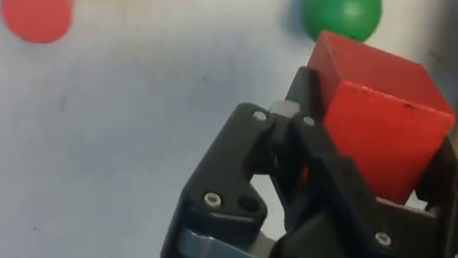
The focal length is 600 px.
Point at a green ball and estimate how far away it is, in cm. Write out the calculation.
Pixel: (343, 1)
Opposite edges: (303, 3), (381, 5)
Size in pixels = √((381 − 303)² + (5 − 3)²) = 78 px
True size ≈ 4.1 cm
Depth = focal length × true size / size in pixels = 600 × 4.1 / 78 = 31.5 cm
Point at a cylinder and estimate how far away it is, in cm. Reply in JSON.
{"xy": [37, 4], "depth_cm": 25.6}
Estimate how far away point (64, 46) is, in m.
0.331
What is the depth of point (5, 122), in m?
0.352
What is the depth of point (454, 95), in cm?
41.0
